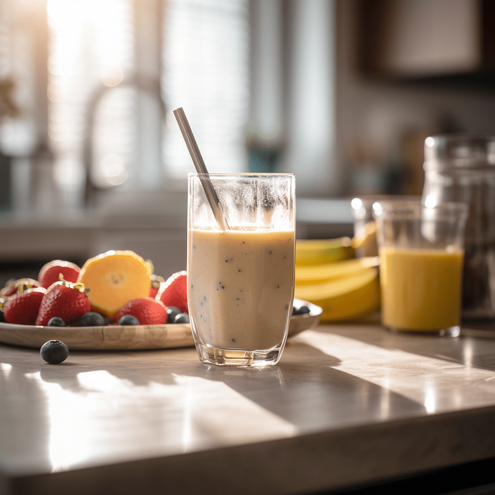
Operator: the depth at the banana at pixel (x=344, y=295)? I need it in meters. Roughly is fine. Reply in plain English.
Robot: From where the picture was taken, the banana at pixel (x=344, y=295) is about 0.92 m away.
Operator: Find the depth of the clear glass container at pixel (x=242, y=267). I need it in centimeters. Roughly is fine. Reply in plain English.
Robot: The distance from the camera to the clear glass container at pixel (x=242, y=267) is 70 cm.
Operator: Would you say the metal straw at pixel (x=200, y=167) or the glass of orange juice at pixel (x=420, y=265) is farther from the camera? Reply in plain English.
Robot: Between the glass of orange juice at pixel (x=420, y=265) and the metal straw at pixel (x=200, y=167), the one that lies farther from the camera is the glass of orange juice.
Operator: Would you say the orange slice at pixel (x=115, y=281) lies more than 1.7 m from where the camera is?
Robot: No.
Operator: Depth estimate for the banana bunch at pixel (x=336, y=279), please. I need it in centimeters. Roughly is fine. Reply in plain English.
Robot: Seen from the camera, the banana bunch at pixel (x=336, y=279) lies at a depth of 96 cm.
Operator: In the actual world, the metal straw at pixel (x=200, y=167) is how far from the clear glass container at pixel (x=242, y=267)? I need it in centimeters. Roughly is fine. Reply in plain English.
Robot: The Euclidean distance from the metal straw at pixel (x=200, y=167) to the clear glass container at pixel (x=242, y=267) measures 8 cm.
